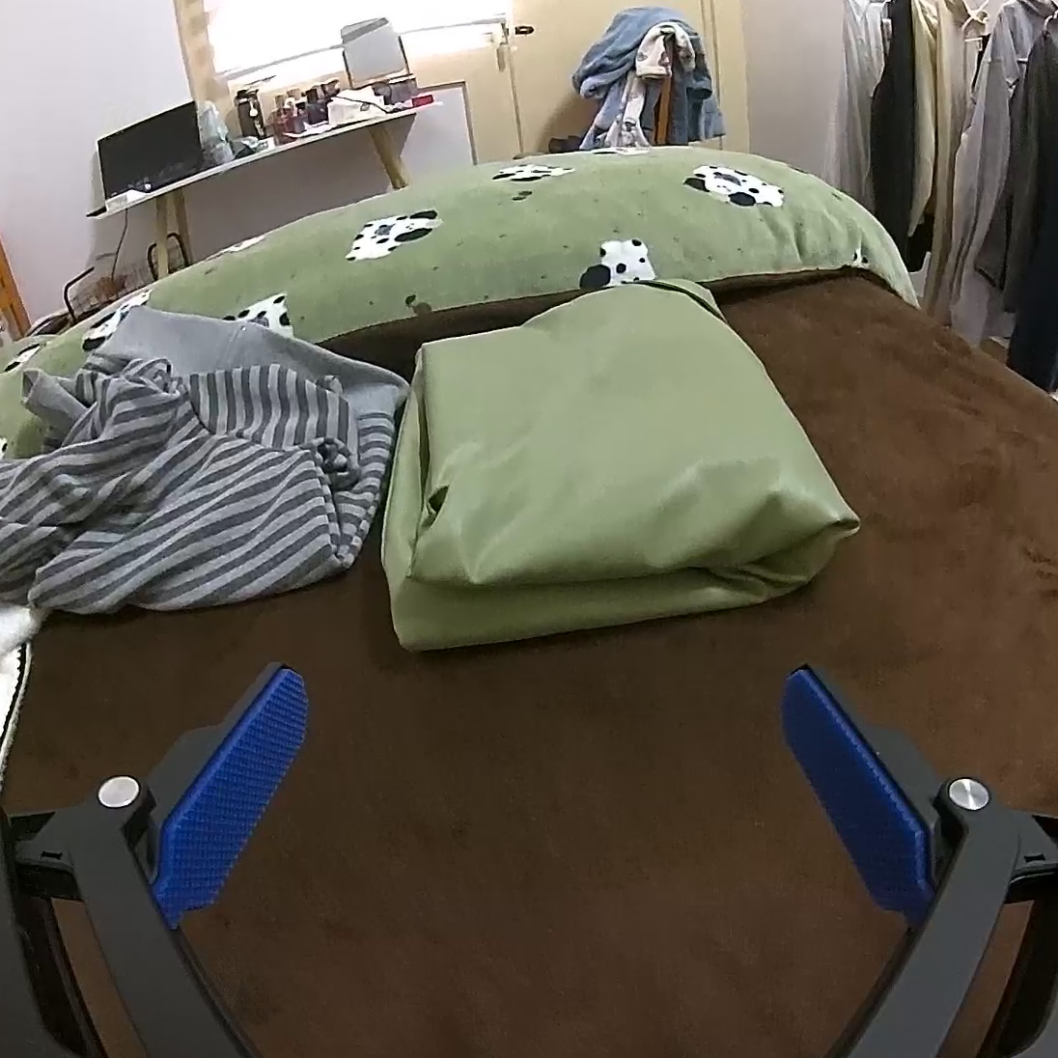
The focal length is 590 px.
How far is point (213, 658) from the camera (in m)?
0.345
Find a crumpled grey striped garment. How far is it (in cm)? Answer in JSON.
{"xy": [166, 491], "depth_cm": 40.5}
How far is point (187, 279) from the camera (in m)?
0.577
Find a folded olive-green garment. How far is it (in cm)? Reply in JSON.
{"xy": [591, 462], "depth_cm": 34.4}
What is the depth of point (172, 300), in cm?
54.2
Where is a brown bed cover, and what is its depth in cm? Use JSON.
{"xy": [533, 877], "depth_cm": 22.9}
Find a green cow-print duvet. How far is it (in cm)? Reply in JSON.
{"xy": [533, 240], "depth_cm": 56.8}
